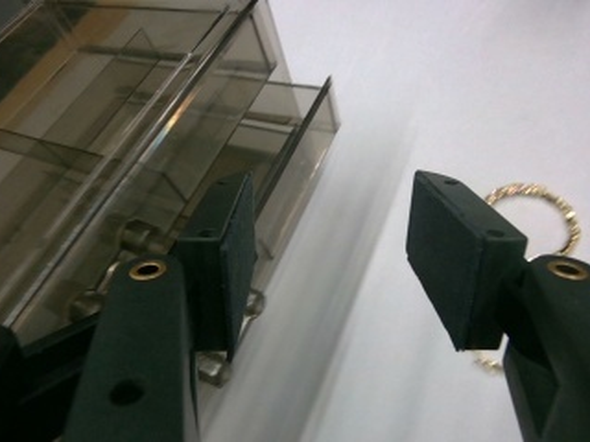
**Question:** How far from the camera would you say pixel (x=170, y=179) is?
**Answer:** 5.5 inches.

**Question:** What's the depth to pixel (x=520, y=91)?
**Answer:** 9.2 inches.

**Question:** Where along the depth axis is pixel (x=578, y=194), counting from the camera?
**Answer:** 7.5 inches.

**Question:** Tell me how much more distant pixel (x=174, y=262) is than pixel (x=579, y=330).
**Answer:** 0.8 inches.

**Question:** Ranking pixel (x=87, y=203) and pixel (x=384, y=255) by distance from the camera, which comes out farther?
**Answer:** Pixel (x=384, y=255).

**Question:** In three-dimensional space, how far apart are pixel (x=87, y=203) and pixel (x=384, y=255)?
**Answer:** 5.3 inches.

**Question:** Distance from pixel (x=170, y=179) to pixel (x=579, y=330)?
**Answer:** 4.8 inches.

